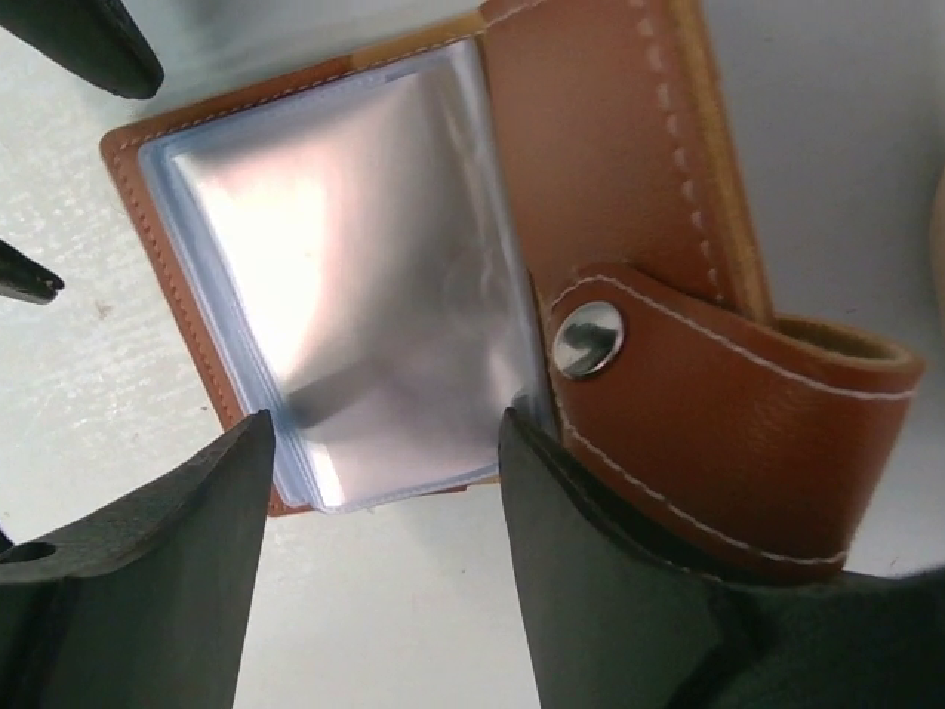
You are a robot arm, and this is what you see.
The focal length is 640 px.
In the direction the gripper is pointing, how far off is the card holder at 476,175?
About 2.0 centimetres.
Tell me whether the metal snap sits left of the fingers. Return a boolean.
False
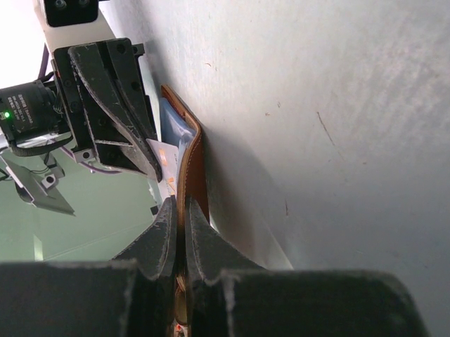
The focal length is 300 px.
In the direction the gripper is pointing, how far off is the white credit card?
About 5.7 centimetres.
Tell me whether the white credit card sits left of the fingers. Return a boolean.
True
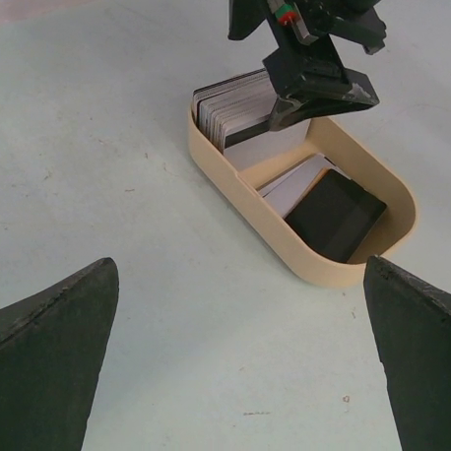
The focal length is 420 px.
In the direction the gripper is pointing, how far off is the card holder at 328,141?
About 18.9 centimetres.
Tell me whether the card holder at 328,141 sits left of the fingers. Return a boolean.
False
